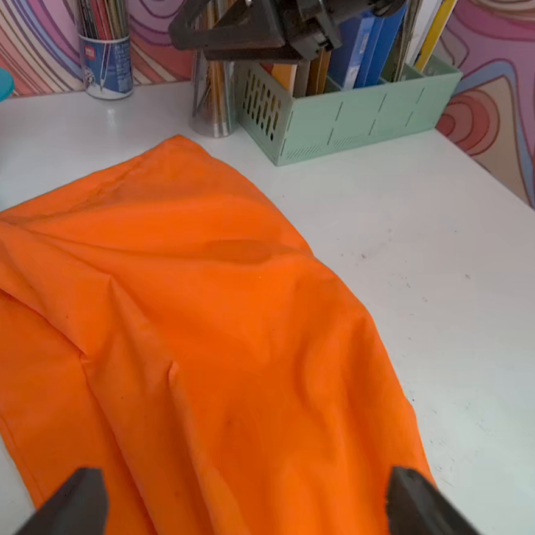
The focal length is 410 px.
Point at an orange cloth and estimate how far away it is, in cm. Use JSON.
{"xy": [243, 384], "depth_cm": 34.1}
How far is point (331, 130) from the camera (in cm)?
55.2
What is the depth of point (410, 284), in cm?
45.8
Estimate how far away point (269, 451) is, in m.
0.305
